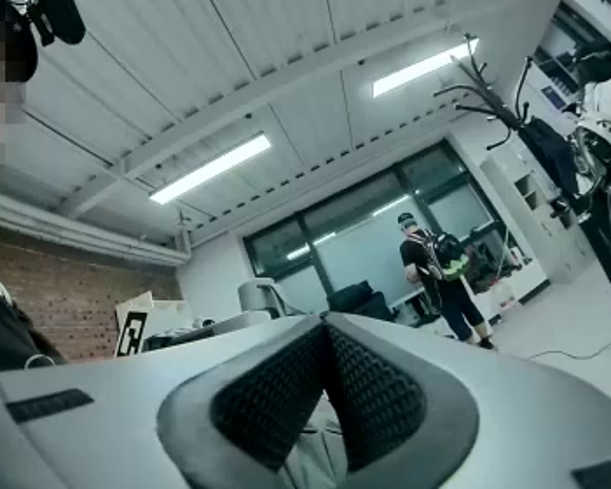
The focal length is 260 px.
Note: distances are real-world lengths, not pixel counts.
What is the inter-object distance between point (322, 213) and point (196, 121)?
2.405 metres

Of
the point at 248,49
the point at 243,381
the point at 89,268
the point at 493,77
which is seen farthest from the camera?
the point at 493,77

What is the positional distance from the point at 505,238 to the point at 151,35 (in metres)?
4.392

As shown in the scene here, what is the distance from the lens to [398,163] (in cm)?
381.0

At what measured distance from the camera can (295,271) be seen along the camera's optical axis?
3.893m

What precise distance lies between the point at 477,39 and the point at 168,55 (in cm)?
261.8

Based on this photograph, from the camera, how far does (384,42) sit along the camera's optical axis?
5.483 feet

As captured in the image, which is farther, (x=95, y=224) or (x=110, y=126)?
(x=95, y=224)

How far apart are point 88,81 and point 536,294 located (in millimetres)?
5014

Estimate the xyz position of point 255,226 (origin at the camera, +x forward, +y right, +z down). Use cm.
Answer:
(398.4, -75.4, -26.5)

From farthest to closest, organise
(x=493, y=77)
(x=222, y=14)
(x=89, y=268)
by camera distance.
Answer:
(x=493, y=77) > (x=89, y=268) > (x=222, y=14)

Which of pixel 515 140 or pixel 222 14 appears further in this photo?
pixel 515 140

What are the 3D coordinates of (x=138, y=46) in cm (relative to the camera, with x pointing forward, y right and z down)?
(121.1, -108.4, -117.1)

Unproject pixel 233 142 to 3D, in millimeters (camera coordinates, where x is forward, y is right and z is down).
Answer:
(2459, -740, -995)

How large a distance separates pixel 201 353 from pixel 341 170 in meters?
3.699

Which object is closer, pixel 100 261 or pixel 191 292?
pixel 100 261

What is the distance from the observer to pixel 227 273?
3.763 metres

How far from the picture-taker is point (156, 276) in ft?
11.588

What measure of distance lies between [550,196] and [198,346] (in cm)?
379.3

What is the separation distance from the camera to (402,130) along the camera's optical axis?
3457mm

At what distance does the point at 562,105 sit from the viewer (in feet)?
9.297

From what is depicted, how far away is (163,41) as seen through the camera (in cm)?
124.9

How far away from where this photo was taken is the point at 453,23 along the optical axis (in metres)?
1.618
